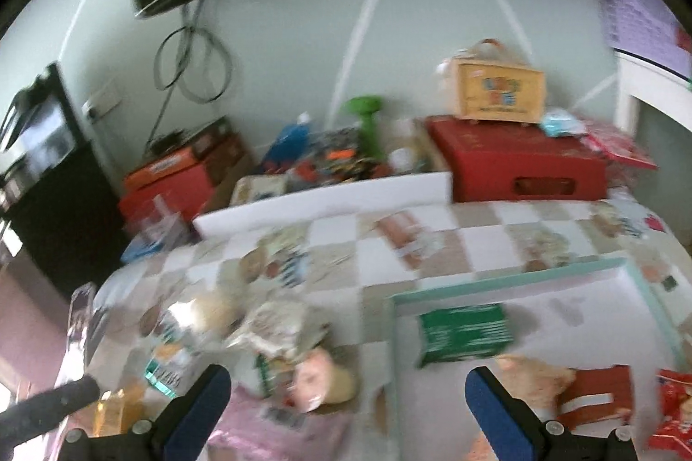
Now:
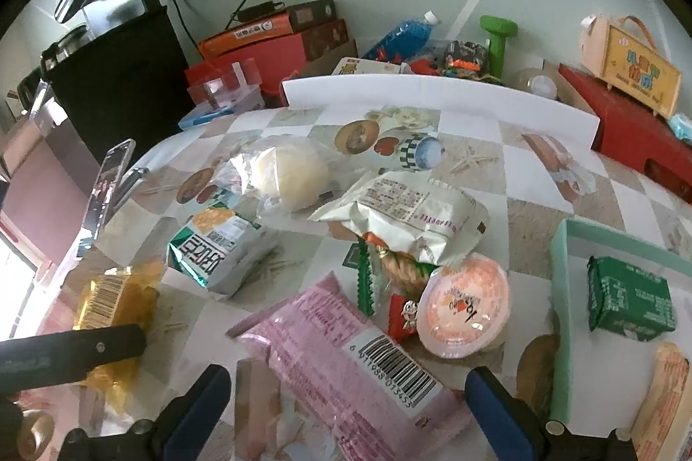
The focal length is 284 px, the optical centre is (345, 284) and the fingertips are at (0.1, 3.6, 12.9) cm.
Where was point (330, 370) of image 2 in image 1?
[254, 432]
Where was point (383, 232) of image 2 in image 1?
[262, 348]
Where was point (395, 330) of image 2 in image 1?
[287, 399]
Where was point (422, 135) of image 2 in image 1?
[296, 253]
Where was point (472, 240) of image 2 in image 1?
[315, 338]
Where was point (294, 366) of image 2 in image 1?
[237, 437]
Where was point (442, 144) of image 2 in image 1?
[311, 256]
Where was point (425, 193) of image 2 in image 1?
[285, 314]
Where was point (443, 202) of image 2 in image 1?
[295, 318]
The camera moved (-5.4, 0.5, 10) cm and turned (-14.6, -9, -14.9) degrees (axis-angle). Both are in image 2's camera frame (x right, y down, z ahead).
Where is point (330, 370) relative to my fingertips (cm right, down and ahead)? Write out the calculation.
Match in image 1: (254, 432)
Lens distortion: too large to triangulate
Depth ≈ 10.8 cm
Right of the camera = (x - centre x) * depth / focal length = (330 - 345) * 10.8 / 284 = -0.6 cm
Down from the camera = (y - centre y) * depth / focal length = (370 - 284) * 10.8 / 284 = 3.3 cm
Offset = (right, down, depth) - fingertips = (-0.6, 3.3, 10.8) - (0.1, 3.6, 12.9) = (-0.7, -0.3, -2.1) cm
Would closing now pinch that exact spot? yes
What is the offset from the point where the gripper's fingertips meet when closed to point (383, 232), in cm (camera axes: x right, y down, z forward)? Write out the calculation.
Match in image 1: (262, 348)
Lens distortion: too large to triangulate
Depth ≈ 13.6 cm
Right of the camera = (x - centre x) * depth / focal length = (383 - 345) * 13.6 / 284 = 1.8 cm
Down from the camera = (y - centre y) * depth / focal length = (232 - 284) * 13.6 / 284 = -2.5 cm
Offset = (right, down, depth) - fingertips = (1.8, -2.5, 13.6) - (0.1, 3.6, 12.9) = (1.7, -6.1, 0.7) cm
Would closing now pinch that exact spot? no
